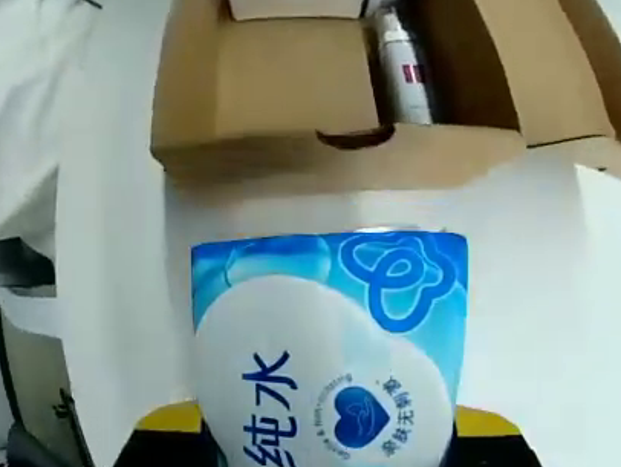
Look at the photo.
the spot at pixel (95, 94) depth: 21.0 cm
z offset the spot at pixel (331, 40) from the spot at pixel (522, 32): 8.5 cm
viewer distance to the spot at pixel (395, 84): 18.2 cm
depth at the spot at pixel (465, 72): 14.6 cm
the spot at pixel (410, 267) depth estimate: 7.6 cm
